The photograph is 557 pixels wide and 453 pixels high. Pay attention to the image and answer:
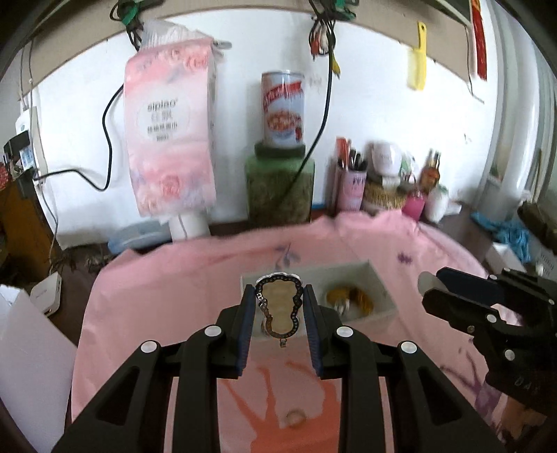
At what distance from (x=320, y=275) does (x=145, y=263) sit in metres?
0.276

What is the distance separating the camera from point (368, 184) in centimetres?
42.3

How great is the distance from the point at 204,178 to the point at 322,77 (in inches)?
11.22

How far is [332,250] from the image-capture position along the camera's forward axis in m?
0.374

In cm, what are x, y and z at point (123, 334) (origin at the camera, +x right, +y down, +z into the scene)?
(-21.7, 13.5, 21.7)

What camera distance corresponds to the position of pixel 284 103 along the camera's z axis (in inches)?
10.12

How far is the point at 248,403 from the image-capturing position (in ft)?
0.572

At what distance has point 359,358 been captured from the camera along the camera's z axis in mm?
62

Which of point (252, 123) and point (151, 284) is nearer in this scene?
point (151, 284)

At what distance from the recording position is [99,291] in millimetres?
244

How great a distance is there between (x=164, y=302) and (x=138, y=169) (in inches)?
7.72

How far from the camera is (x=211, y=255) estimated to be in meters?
0.324

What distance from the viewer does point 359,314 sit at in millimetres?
253

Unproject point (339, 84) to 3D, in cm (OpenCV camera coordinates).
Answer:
(11.6, -29.4, 32.4)

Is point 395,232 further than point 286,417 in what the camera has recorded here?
Yes

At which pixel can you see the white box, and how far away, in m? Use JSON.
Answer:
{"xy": [376, 280], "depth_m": 0.268}

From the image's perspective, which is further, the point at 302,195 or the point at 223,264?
the point at 302,195

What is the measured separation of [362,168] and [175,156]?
0.334 meters
